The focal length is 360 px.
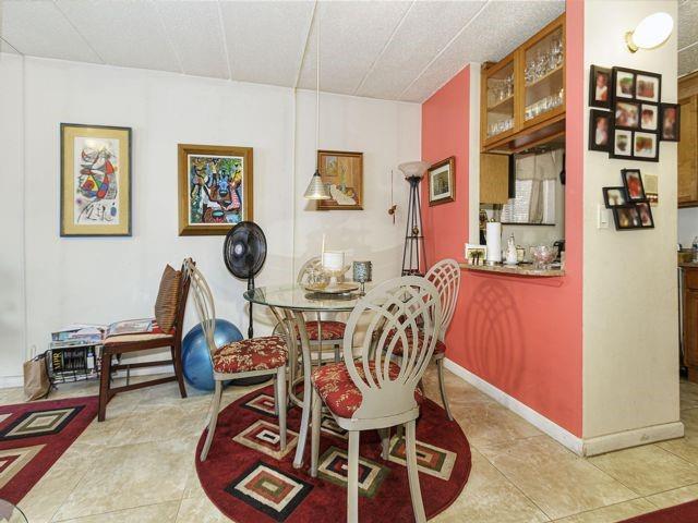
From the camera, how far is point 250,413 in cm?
242

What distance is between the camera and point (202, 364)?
2.69m

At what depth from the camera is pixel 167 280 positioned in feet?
8.65

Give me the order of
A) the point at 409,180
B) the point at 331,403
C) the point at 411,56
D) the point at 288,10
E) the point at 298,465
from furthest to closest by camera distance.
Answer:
the point at 409,180
the point at 411,56
the point at 288,10
the point at 298,465
the point at 331,403

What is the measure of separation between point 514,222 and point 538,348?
1.25 metres

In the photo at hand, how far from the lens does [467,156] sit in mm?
2973

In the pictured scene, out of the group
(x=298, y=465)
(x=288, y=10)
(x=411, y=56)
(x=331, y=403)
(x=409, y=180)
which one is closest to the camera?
(x=331, y=403)

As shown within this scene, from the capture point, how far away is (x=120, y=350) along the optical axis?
2.38 metres

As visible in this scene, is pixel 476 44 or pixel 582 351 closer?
pixel 582 351

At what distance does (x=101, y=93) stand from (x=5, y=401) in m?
2.49

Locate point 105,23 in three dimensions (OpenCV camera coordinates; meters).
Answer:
(-1.64, -1.60, 2.40)

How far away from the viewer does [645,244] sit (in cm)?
203

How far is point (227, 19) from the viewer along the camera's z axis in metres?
2.35

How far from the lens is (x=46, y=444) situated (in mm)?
2047

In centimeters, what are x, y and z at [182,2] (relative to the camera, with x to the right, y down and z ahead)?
(-102, -159, 220)

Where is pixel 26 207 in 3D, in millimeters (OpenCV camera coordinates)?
(-2575, -431, 2855)

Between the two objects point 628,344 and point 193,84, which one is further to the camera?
point 193,84

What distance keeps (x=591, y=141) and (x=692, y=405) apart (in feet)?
6.93

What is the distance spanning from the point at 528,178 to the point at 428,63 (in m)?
1.30

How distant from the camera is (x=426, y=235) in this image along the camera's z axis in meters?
3.66

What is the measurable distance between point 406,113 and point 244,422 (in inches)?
126

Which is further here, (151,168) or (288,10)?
(151,168)

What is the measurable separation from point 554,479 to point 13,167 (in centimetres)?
421
